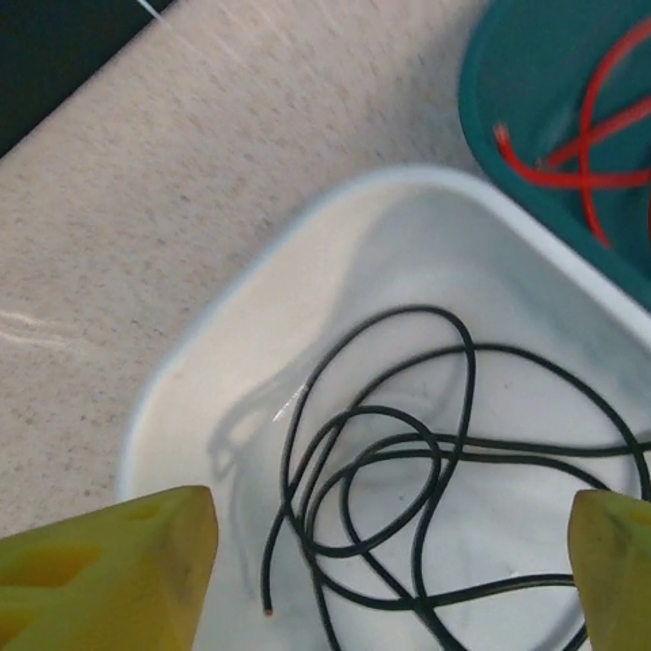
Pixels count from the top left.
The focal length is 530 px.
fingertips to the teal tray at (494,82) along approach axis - 0.12 m
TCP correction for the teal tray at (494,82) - right 0.03 m and up 0.07 m
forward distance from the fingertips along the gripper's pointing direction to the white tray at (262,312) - 0.10 m
